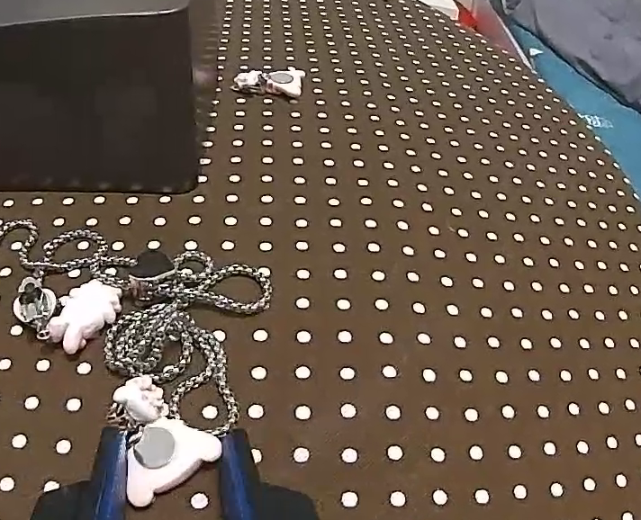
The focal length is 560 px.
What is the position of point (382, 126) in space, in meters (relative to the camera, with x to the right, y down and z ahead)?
(0.029, -0.058, 0.240)

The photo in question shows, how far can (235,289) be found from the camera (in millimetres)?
162

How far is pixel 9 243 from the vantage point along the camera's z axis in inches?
6.50

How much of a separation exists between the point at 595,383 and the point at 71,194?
0.622 feet

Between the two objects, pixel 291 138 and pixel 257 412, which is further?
pixel 291 138

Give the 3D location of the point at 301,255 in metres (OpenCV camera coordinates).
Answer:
(-0.006, -0.002, 0.176)

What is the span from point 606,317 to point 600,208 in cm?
6.6

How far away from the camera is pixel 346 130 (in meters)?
0.23

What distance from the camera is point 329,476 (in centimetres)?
12.6

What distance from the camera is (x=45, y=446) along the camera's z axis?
0.387ft

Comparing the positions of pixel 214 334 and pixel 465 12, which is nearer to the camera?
pixel 214 334

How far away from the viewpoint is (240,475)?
0.10 meters

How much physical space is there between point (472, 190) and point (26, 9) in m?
0.21

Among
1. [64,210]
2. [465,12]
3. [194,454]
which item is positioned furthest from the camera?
[465,12]

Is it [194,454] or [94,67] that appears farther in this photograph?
[94,67]

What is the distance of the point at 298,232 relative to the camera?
18.4 centimetres

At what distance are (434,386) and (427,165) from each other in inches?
4.13

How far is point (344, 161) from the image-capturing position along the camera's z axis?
217 millimetres

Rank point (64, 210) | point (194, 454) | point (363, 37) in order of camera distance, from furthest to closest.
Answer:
1. point (363, 37)
2. point (64, 210)
3. point (194, 454)

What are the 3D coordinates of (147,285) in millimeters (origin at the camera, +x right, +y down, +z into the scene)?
(-49, 7, 154)

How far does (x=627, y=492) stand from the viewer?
133 millimetres

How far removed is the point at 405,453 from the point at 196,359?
6.0 centimetres

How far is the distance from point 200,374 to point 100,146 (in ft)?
0.29
